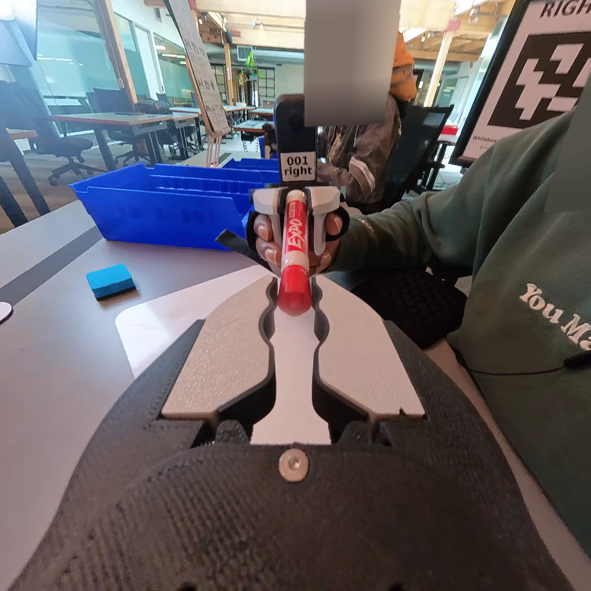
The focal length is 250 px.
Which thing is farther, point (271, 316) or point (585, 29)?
point (585, 29)

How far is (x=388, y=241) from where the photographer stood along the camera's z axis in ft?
1.32

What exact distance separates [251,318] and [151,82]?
22.981 feet

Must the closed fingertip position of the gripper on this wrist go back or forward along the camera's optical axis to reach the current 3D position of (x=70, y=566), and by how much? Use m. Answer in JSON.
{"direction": "back", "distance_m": 0.107}

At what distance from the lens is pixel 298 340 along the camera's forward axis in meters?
0.30

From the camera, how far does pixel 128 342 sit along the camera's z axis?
287mm

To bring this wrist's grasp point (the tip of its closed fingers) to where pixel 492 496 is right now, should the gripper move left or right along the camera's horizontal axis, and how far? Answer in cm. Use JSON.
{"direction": "right", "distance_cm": 4.0}

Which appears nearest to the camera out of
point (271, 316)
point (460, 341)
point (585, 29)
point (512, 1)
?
point (271, 316)

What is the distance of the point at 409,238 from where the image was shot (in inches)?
16.32

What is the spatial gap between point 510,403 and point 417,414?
24.1 centimetres

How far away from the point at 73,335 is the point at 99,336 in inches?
1.19

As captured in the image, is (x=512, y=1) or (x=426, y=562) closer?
(x=426, y=562)

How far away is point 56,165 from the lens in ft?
11.81

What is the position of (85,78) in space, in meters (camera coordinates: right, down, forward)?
(-3.471, -3.588, 4.096)

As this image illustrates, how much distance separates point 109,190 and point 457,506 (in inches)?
21.27

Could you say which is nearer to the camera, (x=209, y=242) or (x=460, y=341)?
(x=460, y=341)

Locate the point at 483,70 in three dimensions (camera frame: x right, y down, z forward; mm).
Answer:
(3533, -4233, 4655)

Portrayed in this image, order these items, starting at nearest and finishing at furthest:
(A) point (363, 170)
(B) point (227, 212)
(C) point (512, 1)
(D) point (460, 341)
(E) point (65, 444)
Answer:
(E) point (65, 444) < (D) point (460, 341) < (B) point (227, 212) < (A) point (363, 170) < (C) point (512, 1)

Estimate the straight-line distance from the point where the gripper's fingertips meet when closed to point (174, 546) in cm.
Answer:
11.7

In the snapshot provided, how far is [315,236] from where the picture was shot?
212 millimetres

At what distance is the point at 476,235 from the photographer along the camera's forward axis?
0.35m

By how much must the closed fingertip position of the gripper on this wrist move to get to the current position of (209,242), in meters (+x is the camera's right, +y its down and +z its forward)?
(-0.160, -0.091, 0.320)

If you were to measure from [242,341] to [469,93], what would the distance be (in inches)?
280.10

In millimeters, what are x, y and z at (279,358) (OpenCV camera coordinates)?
(-18, 71, 279)

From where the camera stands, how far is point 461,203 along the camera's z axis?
1.168 feet

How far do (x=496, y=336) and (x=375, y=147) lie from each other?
0.84 m

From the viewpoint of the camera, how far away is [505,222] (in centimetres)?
30.2
